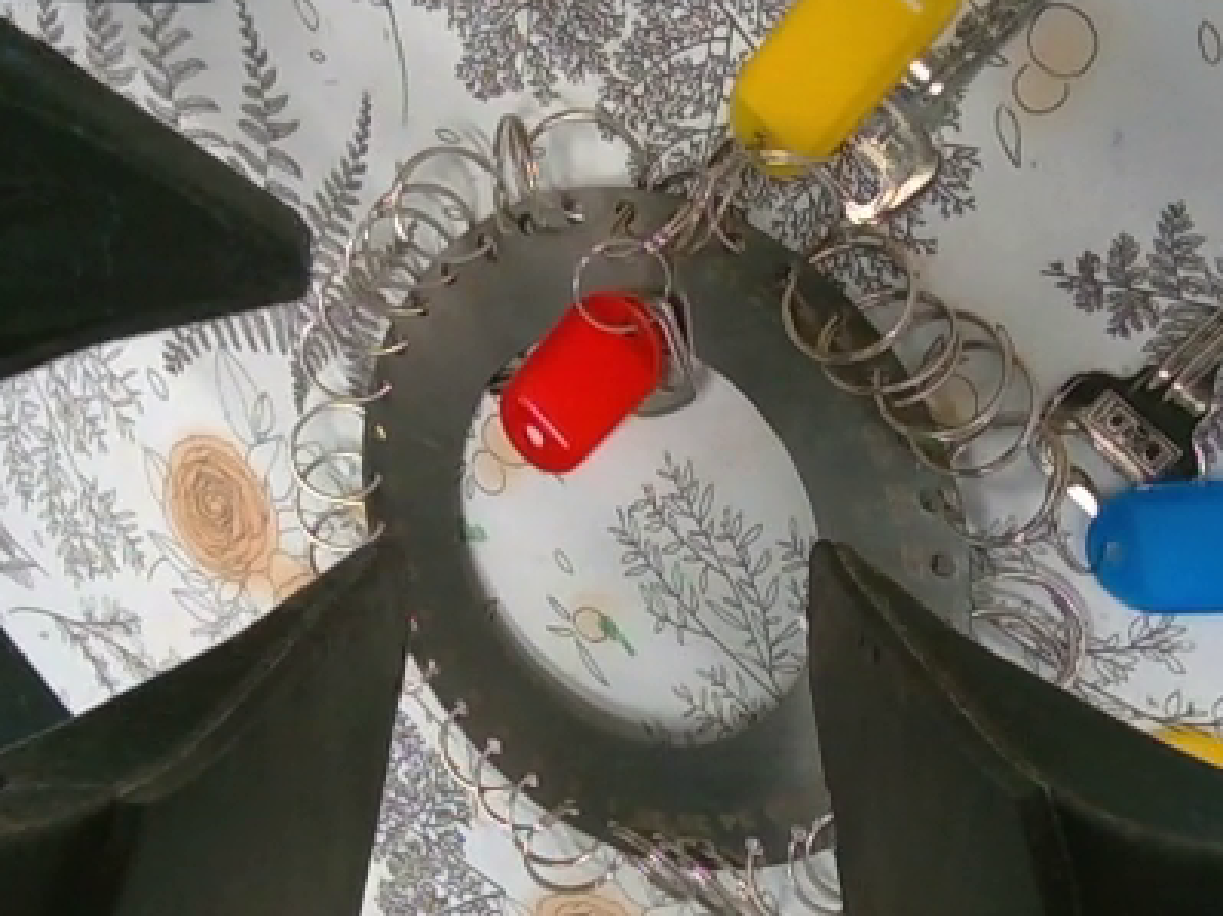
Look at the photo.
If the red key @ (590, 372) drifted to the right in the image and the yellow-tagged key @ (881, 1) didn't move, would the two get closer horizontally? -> yes
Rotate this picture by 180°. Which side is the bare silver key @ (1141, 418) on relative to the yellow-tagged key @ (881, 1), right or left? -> left
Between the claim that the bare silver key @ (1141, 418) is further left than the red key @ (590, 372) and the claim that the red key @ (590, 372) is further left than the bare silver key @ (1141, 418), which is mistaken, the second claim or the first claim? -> the first claim
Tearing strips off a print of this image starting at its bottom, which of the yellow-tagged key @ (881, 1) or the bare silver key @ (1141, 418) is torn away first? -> the bare silver key
